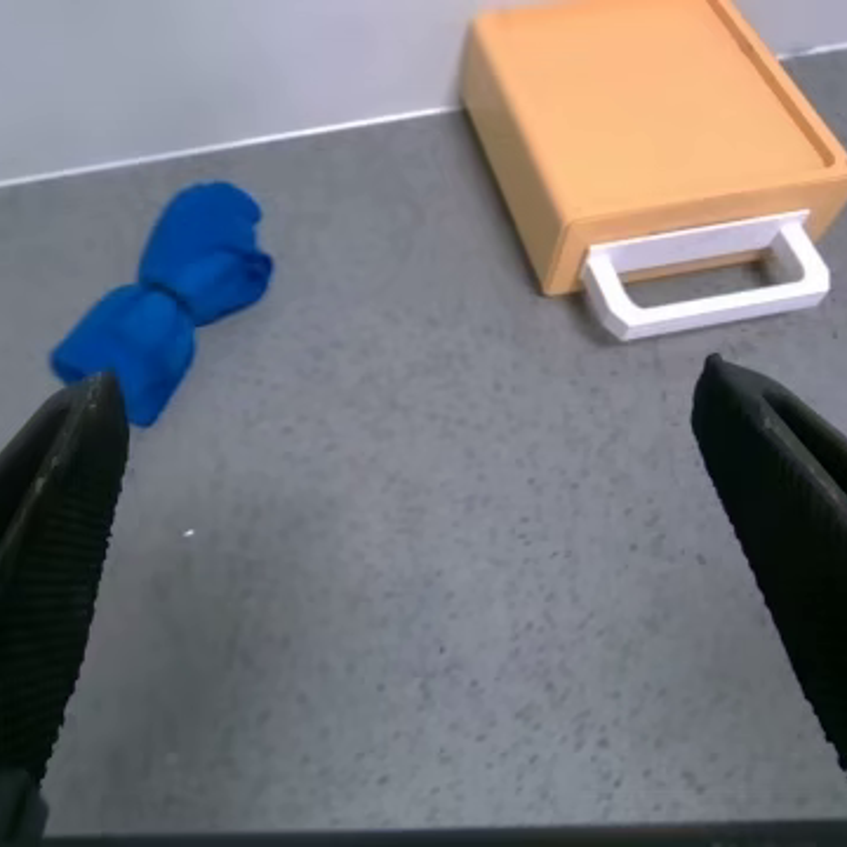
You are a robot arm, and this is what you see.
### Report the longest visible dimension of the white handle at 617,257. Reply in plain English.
It comes to about 0.150 metres.

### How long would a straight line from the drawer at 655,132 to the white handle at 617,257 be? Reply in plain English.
approx 0.092 metres

